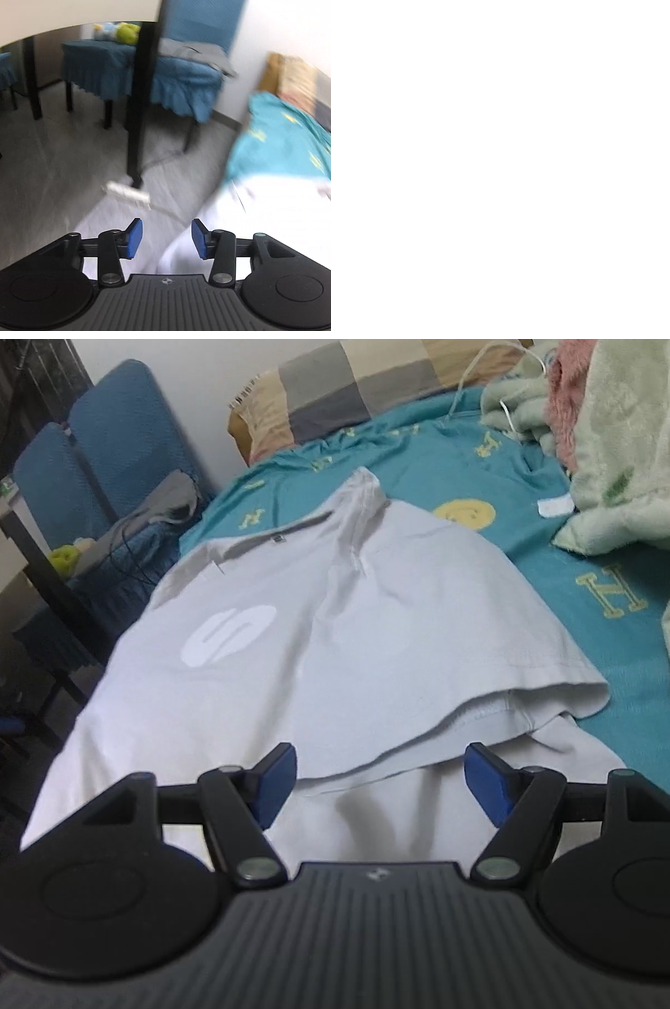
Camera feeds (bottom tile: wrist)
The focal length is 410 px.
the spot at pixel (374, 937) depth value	4 cm.
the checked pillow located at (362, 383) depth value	72 cm.
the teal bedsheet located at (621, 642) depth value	21 cm.
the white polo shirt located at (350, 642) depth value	28 cm.
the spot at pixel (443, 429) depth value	55 cm.
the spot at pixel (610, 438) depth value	22 cm.
